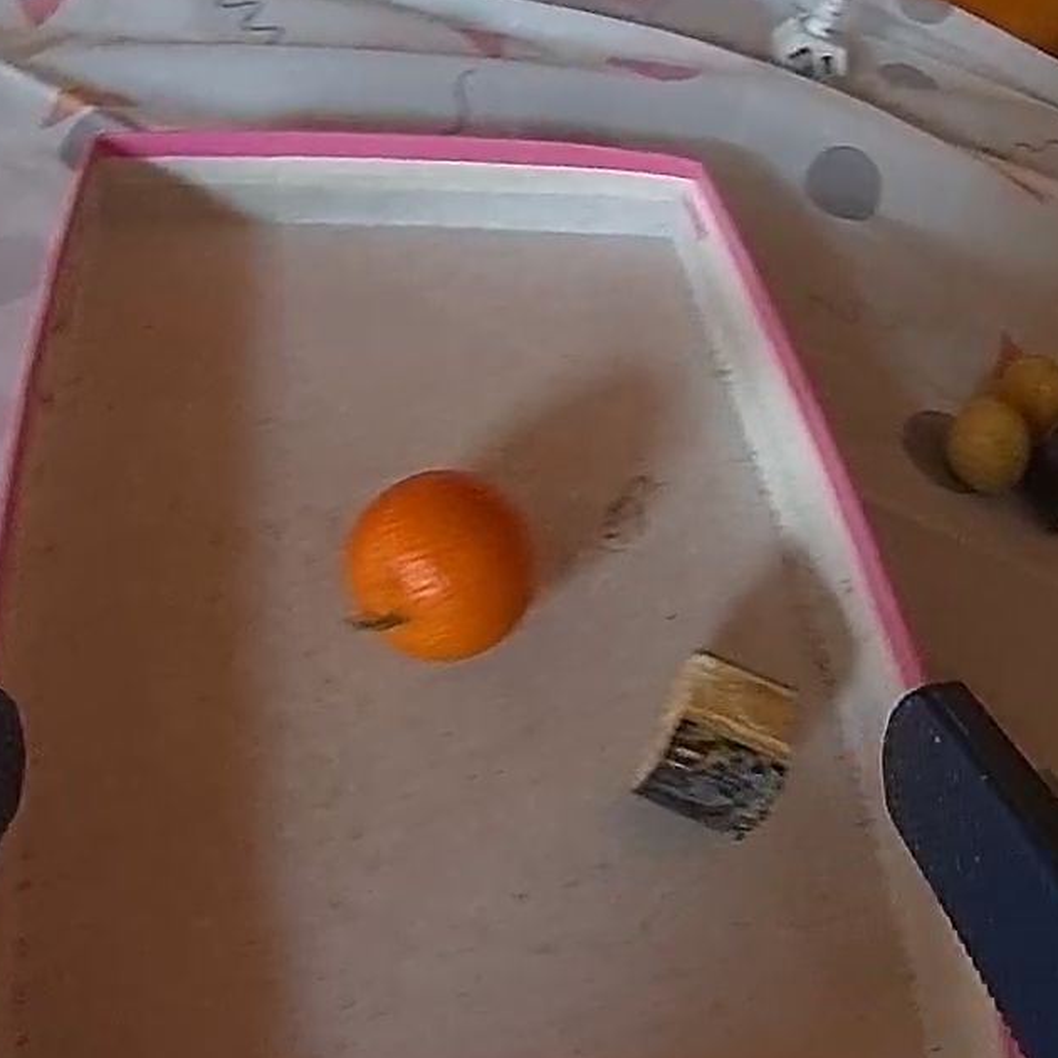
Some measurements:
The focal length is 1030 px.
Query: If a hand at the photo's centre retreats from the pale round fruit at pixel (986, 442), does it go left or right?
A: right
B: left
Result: B
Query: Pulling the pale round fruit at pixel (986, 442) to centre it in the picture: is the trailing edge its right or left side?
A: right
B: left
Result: A
